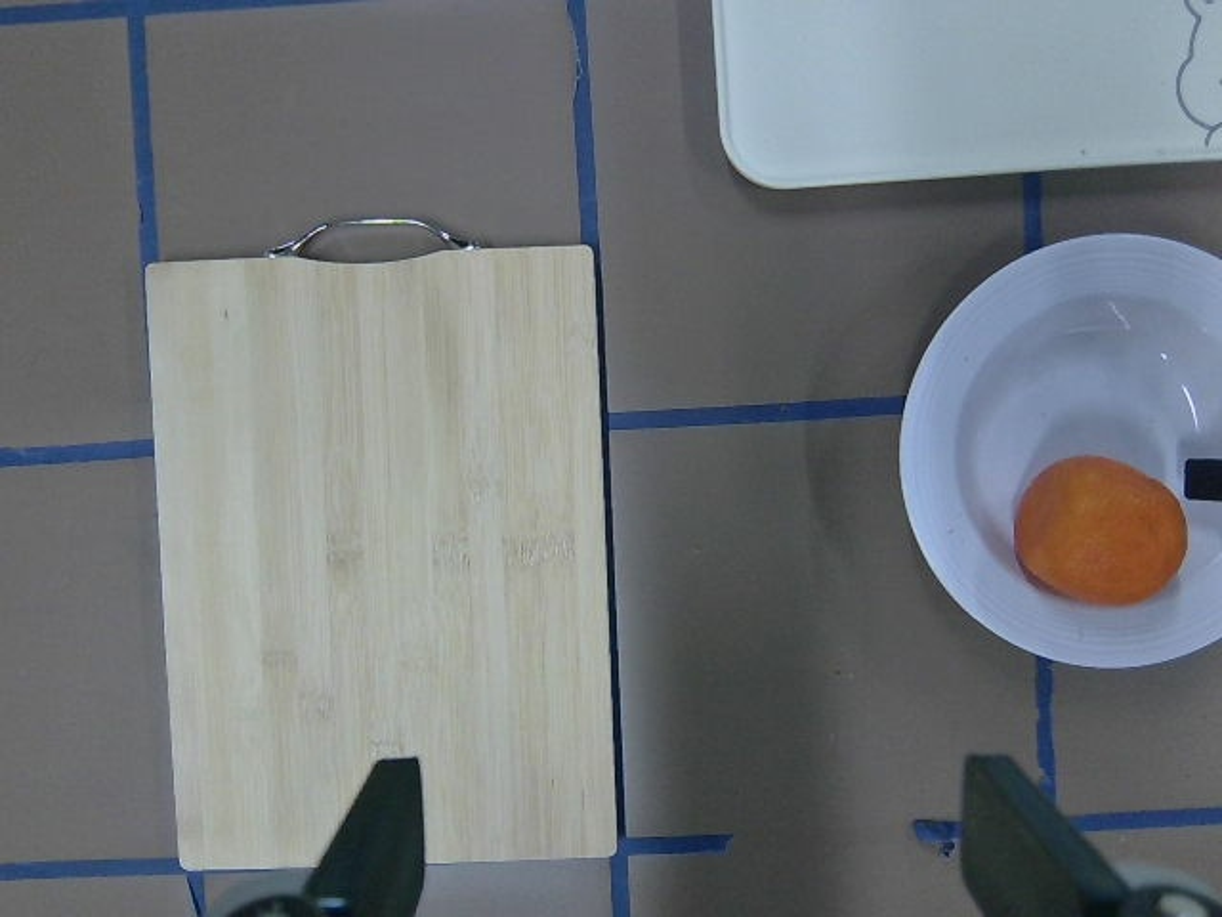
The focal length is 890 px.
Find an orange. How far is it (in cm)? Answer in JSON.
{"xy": [1100, 530], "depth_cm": 42.4}
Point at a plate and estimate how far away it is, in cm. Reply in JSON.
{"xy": [1083, 348], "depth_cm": 47.3}
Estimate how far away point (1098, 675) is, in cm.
49.2
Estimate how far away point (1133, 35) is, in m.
0.475
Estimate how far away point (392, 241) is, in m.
0.483
